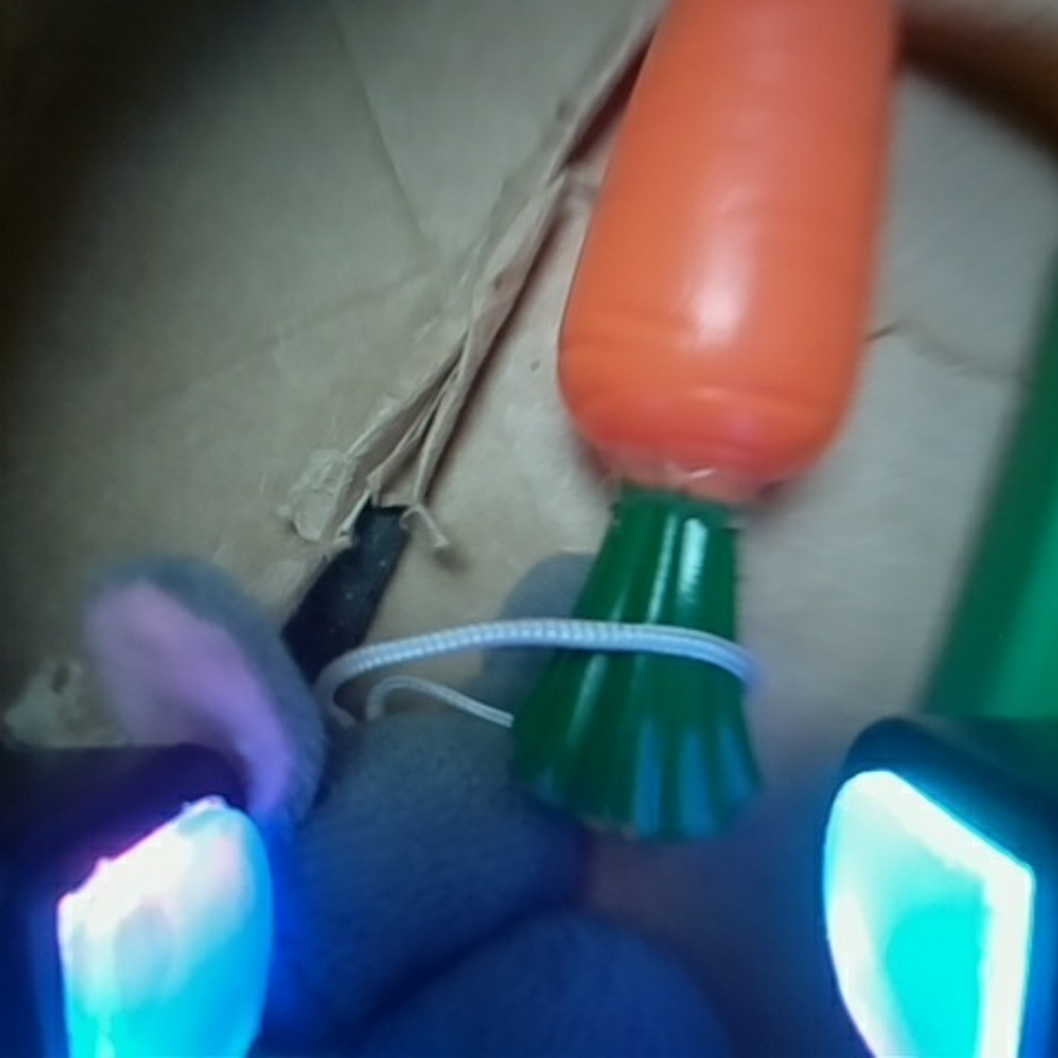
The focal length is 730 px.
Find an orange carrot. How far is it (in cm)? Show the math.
Pixel: (721, 285)
Edges: (594, 222), (871, 260)
Size in the image = sqrt((871 - 594)^2 + (260 - 222)^2) = 280 px
True size ≈ 2.7 cm
Depth = focal length * true size / size in the image = 730 * 2.7 / 280 = 7.0 cm
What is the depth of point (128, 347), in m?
0.099
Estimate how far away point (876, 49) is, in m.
0.070
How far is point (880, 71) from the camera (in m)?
0.070
